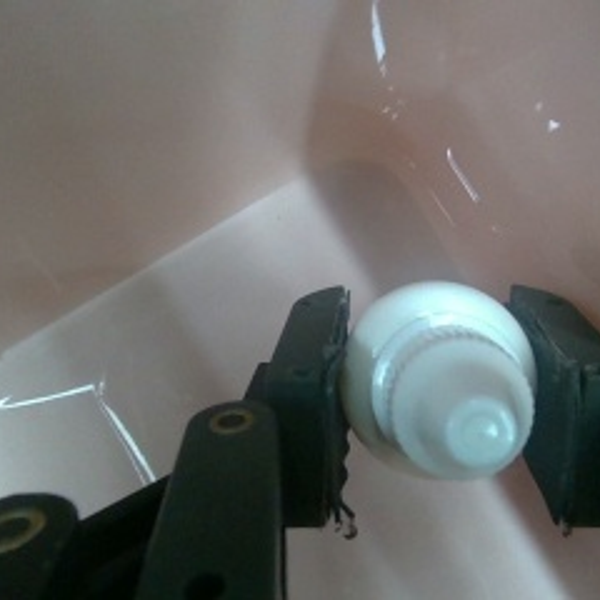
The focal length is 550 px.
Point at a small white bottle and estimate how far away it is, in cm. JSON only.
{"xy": [441, 358], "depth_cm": 7.7}
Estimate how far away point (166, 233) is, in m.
0.148
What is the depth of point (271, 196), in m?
0.149
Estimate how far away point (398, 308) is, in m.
0.088
